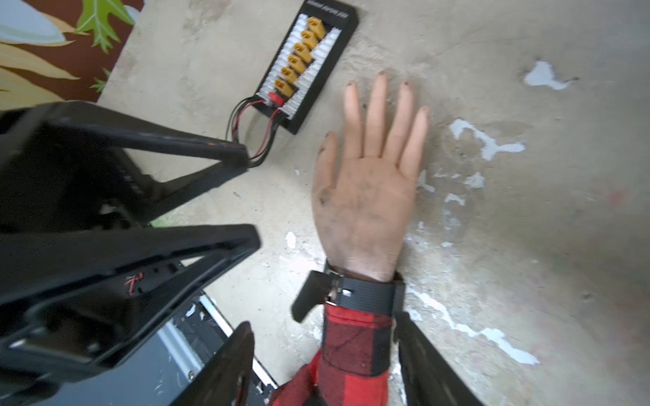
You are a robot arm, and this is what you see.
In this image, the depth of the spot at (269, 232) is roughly 11.1 inches.
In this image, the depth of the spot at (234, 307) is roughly 11.4 inches.
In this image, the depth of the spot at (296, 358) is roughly 10.2 inches.
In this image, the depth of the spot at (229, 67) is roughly 12.7 inches.
